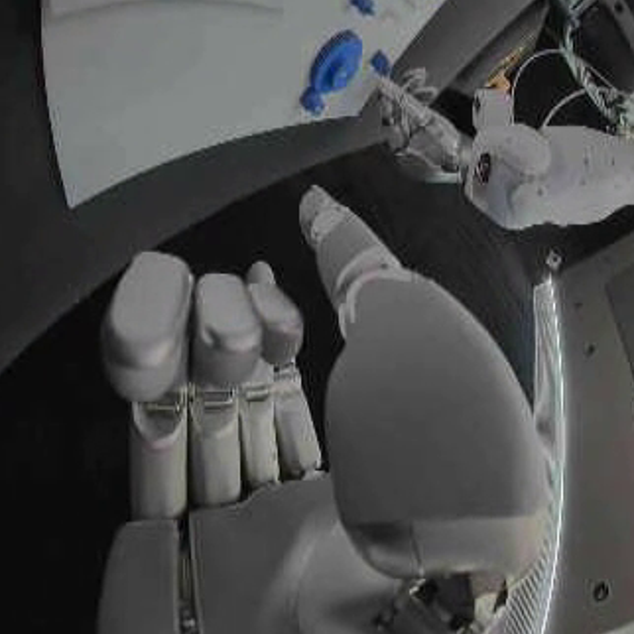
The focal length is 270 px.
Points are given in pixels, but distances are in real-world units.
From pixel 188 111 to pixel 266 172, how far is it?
0.20m

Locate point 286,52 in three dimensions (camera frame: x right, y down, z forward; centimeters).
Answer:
(-2.5, -17.1, 17.3)

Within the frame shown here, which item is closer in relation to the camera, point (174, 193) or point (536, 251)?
point (174, 193)

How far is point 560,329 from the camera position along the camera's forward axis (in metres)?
1.72

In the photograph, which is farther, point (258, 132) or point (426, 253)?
point (426, 253)

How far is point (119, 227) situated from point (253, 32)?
0.561ft

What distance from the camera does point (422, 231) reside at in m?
1.26

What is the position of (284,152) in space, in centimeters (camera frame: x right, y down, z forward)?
(-4.5, -18.0, 33.5)

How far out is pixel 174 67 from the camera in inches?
4.69

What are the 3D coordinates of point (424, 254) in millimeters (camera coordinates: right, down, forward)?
(516, -242, 1202)

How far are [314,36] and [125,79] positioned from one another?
0.15m

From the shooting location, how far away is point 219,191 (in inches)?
11.50

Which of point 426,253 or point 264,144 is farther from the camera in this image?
point 426,253

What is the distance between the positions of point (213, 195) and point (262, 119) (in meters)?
0.10

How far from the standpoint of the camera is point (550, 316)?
190.9 centimetres

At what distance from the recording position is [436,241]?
1.31 m

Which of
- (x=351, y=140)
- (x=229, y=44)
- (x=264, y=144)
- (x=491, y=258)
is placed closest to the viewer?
(x=229, y=44)

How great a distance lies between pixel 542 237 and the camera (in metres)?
2.16

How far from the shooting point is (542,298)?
2.14 metres

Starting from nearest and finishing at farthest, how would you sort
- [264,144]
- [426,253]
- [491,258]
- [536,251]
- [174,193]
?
1. [174,193]
2. [264,144]
3. [426,253]
4. [491,258]
5. [536,251]

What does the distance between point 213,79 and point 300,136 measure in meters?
0.20

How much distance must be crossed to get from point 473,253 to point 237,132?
1.75 meters

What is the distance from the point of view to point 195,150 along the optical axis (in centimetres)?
19.5
